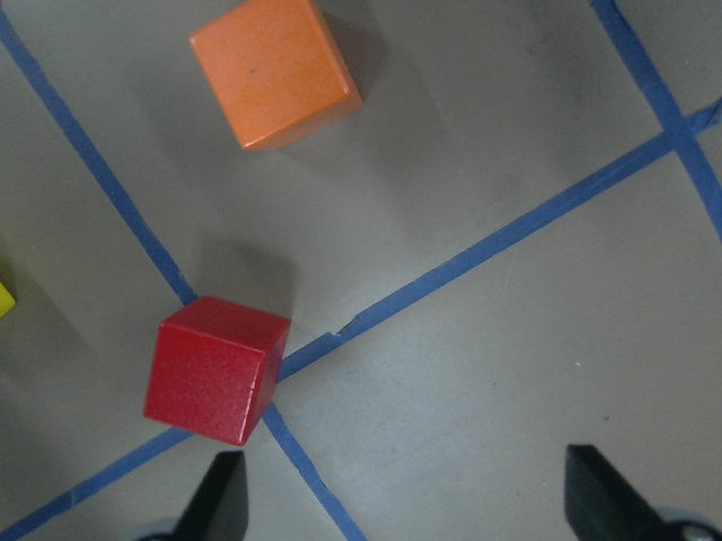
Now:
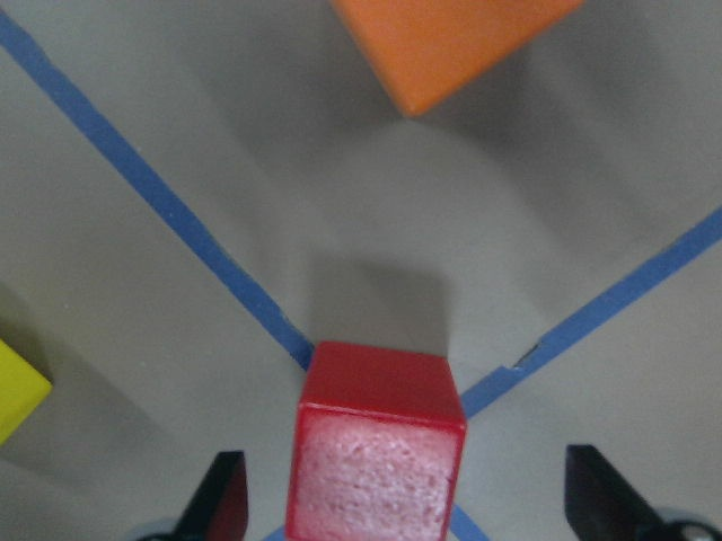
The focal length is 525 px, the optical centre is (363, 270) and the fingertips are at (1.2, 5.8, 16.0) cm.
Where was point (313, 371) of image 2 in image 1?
[182, 309]
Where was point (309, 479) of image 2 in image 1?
[161, 377]
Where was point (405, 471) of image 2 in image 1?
[224, 379]
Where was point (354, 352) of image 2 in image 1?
[222, 305]
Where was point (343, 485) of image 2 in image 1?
[183, 384]
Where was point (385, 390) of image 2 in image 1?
[225, 327]
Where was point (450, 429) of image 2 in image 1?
[256, 354]
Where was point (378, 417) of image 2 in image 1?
[209, 340]
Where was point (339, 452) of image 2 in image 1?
[182, 361]
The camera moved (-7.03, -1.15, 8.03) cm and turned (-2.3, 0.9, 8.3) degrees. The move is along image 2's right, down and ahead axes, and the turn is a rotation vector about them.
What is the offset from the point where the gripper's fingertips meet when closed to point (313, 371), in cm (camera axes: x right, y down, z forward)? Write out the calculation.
In image 1: (182, 309)
Lens distortion: small
With the camera's turn undone = (182, 309) rotated by (2.3, -0.9, -8.3) degrees = (179, 314)
Disparity in x = 179 - 313 = -134 px
Pixels from centre = 179 - 363 = -184 px
Depth = (focal length · move right - pixels from centre · move ahead) / disparity = (525 · (-7.03) - (-184) · 8.03) / (-134) = (-3690.75 - (-1477.52)) / (-134) = -2213.23 / (-134) = 16.5 cm
Right of the camera = (x - centre x) · depth / focal length = (313 - 363) · 16.5 / 525 = -1.6 cm
Down from the camera = (y - centre y) · depth / focal length = (371 - 270) · 16.5 / 525 = 3.2 cm
From the fingertips = (right, down, depth) - fingertips = (-1.6, 3.2, 16.5) - (1.2, 5.8, 16.0) = (-2.8, -2.6, 0.5) cm
If I closed now, would that point be between the fingertips? no
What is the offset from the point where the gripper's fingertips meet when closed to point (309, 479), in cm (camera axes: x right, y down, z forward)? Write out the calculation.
In image 1: (161, 377)
Lens distortion: small
With the camera's turn undone = (161, 377) rotated by (2.3, -0.9, -8.3) degrees = (169, 384)
Disparity in x = 169 - 309 = -140 px
Pixels from centre = 169 - 363 = -194 px
Depth = (focal length · move right - pixels from centre · move ahead) / disparity = (525 · (-7.03) - (-194) · 8.03) / (-140) = (-3690.75 - (-1557.82)) / (-140) = -2132.93 / (-140) = 15.2 cm
Right of the camera = (x - centre x) · depth / focal length = (309 - 363) · 15.2 / 525 = -1.6 cm
Down from the camera = (y - centre y) · depth / focal length = (479 - 270) · 15.2 / 525 = 6.1 cm
From the fingertips = (right, down, depth) - fingertips = (-1.6, 6.1, 15.2) - (1.2, 5.8, 16.0) = (-2.8, 0.3, -0.8) cm
If I closed now, would that point be between the fingertips? maybe
